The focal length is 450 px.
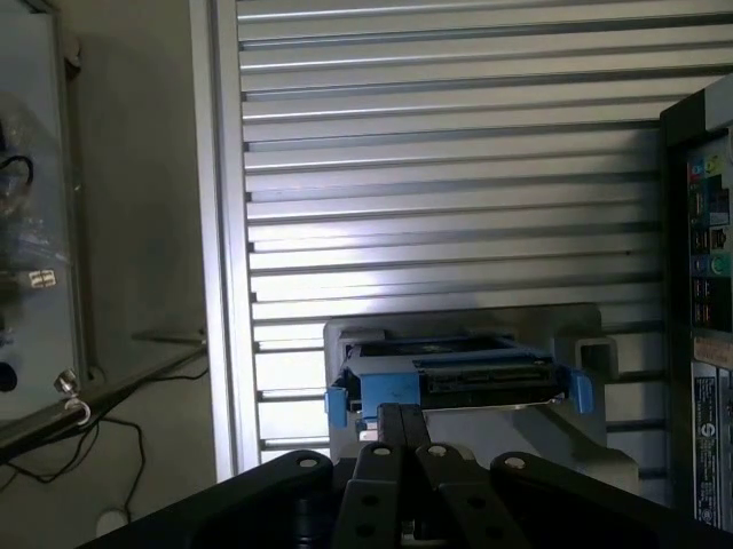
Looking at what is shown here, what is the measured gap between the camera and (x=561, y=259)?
35.3 centimetres

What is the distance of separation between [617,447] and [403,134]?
0.302 m

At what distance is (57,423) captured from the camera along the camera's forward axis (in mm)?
407

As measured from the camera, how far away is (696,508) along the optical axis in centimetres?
33.5

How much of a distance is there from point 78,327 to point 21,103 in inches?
21.78

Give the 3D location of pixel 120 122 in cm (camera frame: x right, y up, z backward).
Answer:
(-65.9, 42.2, -120.1)

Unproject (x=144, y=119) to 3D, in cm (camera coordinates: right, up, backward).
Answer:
(-59.3, 43.0, -119.9)

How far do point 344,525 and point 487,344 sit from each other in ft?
0.739

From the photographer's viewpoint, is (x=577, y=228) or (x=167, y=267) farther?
(x=167, y=267)

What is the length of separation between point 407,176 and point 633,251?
0.188 m

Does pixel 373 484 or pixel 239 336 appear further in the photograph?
pixel 239 336

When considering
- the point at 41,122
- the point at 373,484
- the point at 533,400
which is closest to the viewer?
the point at 373,484

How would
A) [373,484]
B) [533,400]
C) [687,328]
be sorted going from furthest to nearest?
[687,328] → [533,400] → [373,484]

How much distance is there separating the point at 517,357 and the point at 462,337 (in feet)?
0.296

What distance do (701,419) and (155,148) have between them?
1273mm

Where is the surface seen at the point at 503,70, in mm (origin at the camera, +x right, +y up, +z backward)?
(108, 165, -351)

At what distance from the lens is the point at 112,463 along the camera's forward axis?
121.6cm

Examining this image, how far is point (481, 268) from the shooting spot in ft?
1.162

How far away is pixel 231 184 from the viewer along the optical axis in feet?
1.177

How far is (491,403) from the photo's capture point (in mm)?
201

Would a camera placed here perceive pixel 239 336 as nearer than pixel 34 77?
Yes

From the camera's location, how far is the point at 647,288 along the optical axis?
354 mm

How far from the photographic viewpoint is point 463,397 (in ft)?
0.662
